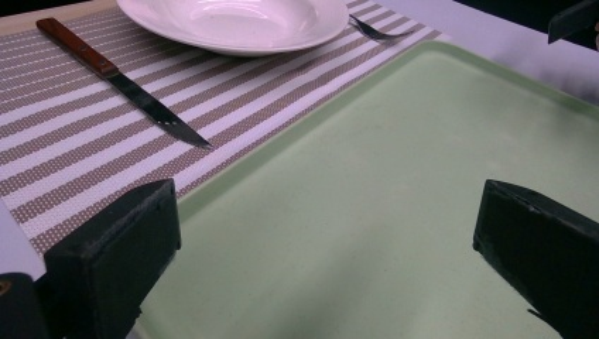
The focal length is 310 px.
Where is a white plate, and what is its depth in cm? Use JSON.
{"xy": [236, 27], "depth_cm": 30.2}
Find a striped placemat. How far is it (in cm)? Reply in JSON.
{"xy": [84, 150], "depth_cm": 18.7}
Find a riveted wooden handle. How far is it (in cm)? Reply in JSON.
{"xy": [69, 41], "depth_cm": 24.5}
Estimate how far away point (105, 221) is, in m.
0.061
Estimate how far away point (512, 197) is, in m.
0.075
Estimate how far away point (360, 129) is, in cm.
23.3
